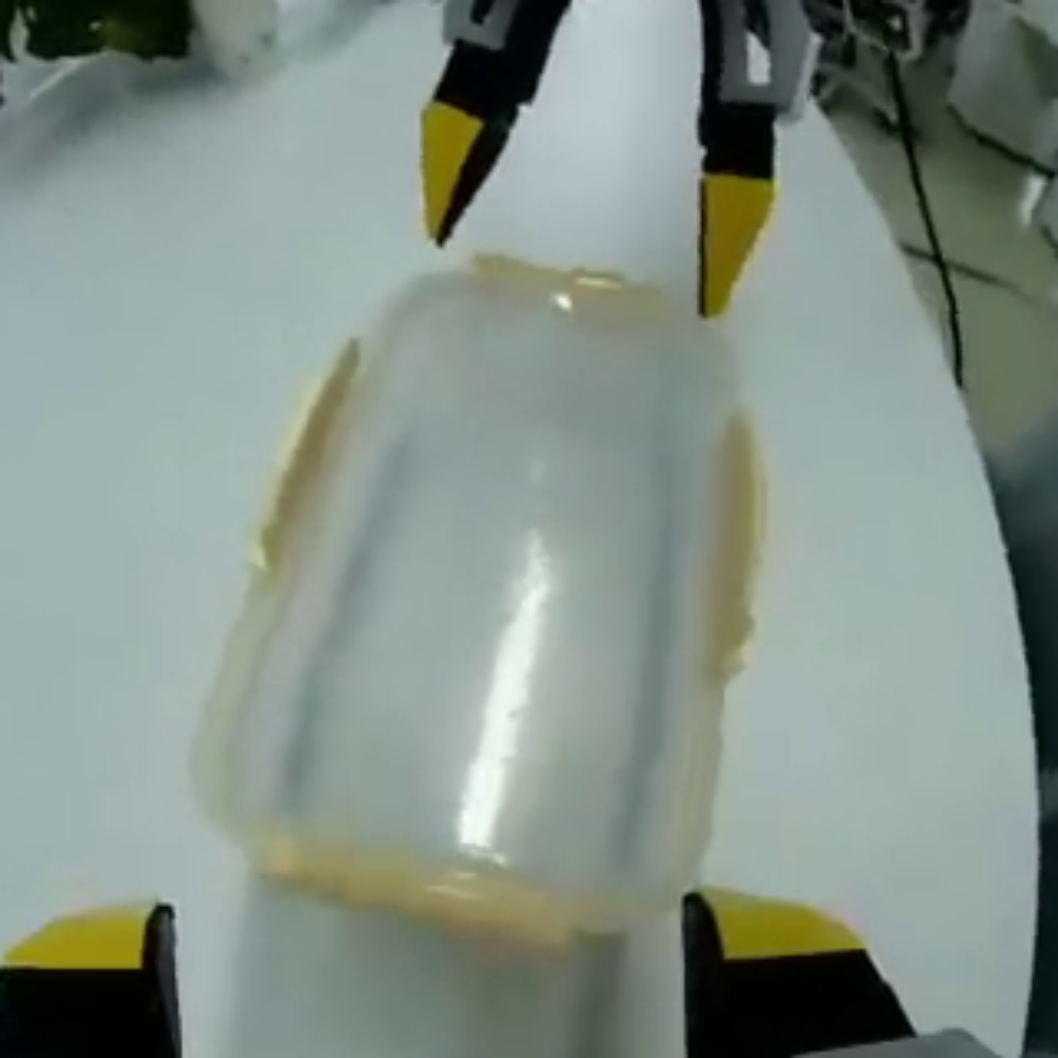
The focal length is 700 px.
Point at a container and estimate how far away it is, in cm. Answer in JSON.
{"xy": [461, 725], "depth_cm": 21.2}
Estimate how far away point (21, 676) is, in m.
0.225
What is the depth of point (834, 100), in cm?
208.2
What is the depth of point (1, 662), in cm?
22.7
